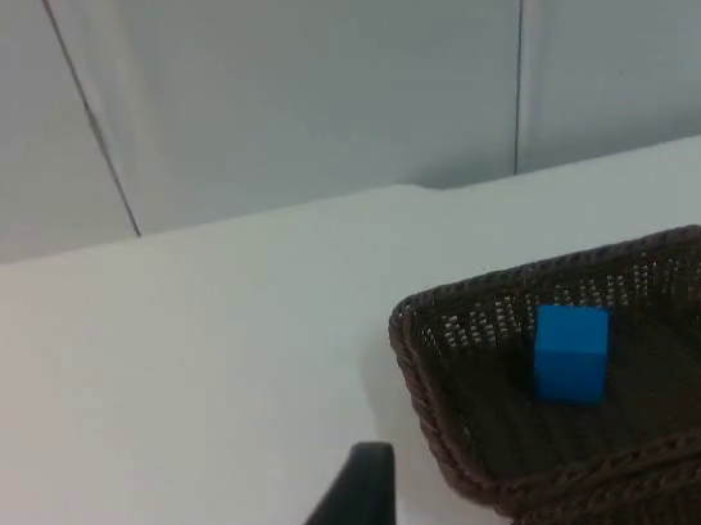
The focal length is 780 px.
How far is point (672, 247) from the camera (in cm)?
62.8
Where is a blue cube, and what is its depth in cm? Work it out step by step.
Location: (571, 334)
Edge pixels: (568, 400), (573, 307)
Size in the image = √((573 - 568)² + (400 - 307)²) = 93 px
Actual size ≈ 6.8 cm
Distance = focal length × actual size / size in the image = 780 × 6.8 / 93 = 57.0 cm
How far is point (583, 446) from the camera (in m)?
0.55
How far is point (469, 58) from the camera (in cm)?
75.4
